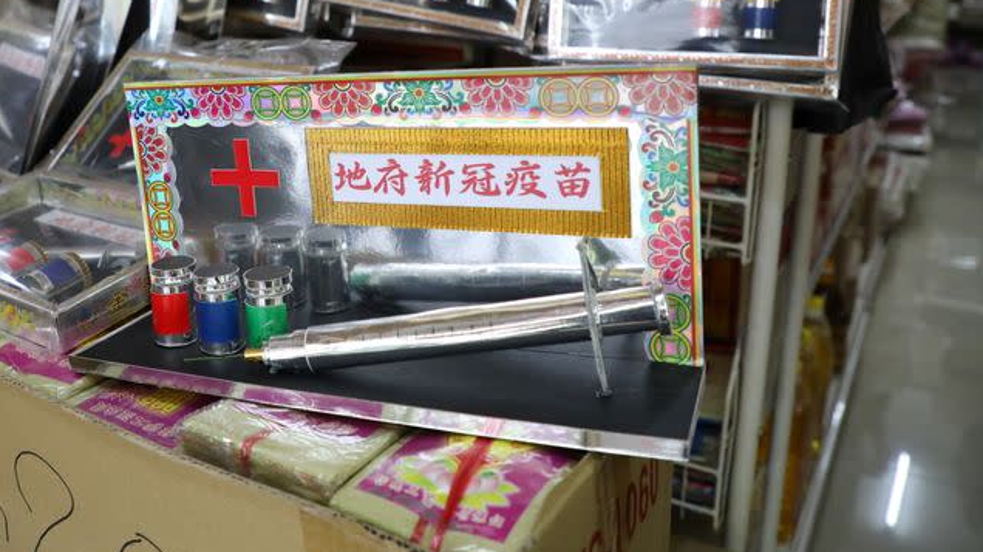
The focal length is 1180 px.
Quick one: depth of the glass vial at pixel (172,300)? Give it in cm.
81.3 cm or so.
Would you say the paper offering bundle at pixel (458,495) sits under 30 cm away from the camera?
No.
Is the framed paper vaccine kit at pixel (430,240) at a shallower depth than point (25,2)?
Yes.
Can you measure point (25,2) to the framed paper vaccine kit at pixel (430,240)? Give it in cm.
I'd say 50.1 cm.
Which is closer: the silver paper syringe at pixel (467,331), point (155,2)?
The silver paper syringe at pixel (467,331) is closest.
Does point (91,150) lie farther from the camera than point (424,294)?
Yes.
